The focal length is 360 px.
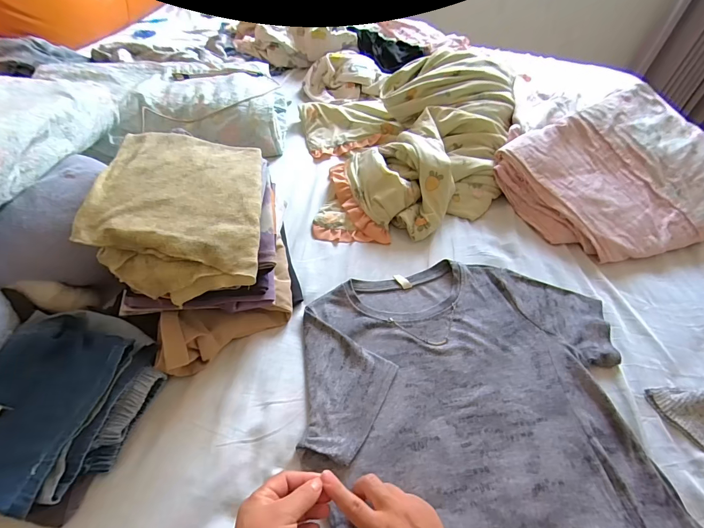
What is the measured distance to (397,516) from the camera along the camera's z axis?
1.216 ft

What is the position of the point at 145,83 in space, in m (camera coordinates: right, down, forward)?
(-0.504, -0.439, 0.881)

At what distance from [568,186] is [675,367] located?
371mm

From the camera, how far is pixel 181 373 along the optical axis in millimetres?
483

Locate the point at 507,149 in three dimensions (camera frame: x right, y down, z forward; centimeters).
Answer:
(33.2, -24.3, 77.3)

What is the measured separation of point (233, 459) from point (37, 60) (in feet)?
3.63

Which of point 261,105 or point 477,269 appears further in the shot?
point 261,105

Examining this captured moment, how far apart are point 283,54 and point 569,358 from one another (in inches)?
46.63

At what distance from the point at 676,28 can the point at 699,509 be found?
2.62 metres

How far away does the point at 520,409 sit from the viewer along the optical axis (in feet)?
1.64

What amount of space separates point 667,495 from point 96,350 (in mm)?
724

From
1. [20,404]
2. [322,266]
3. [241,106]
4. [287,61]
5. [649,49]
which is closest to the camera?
[20,404]

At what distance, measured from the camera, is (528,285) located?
2.129 feet

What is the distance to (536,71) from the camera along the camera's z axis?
1.35 metres

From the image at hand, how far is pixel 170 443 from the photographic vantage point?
43.8cm

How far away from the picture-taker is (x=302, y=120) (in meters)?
0.96

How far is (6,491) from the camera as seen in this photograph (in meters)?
0.36

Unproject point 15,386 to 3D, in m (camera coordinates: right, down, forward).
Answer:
(-0.398, 0.145, 0.428)

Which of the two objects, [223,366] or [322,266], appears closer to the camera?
[223,366]

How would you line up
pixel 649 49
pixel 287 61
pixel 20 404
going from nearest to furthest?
pixel 20 404, pixel 287 61, pixel 649 49

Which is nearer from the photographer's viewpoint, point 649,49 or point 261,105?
point 261,105

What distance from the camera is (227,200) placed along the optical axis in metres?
0.48

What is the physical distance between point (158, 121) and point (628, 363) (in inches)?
39.93
